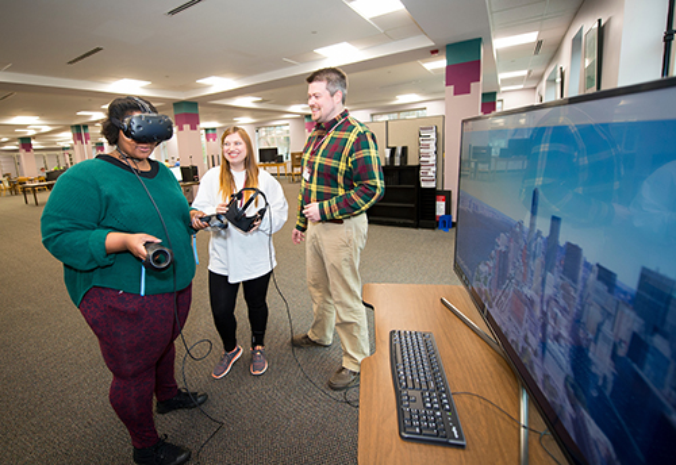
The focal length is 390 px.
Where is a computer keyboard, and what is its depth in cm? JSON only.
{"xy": [422, 391], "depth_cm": 119.3}
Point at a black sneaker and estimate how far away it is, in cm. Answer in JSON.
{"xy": [181, 402], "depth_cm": 213.9}
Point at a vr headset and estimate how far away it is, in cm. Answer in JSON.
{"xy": [145, 126], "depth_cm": 147.7}
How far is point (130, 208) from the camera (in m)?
1.52
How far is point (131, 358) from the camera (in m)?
1.58
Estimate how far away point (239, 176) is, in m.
2.22
